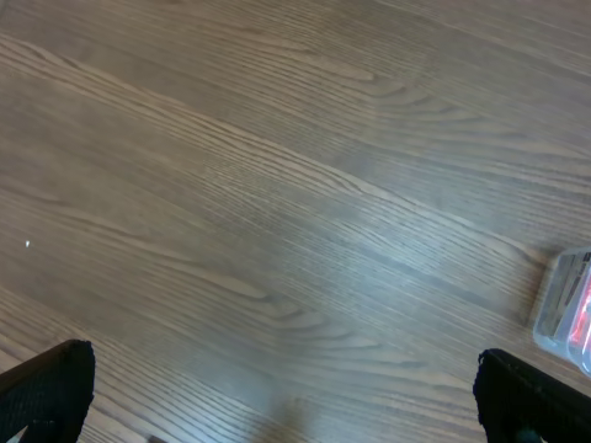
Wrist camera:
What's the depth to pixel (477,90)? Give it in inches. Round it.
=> Depth: 18in.
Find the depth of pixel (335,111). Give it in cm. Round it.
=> It's about 47cm away.
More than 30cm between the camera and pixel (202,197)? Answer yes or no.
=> yes
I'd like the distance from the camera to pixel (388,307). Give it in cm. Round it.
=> Its depth is about 44cm.
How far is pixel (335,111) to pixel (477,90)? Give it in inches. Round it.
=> Roughly 7in.
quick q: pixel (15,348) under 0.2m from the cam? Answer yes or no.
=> no
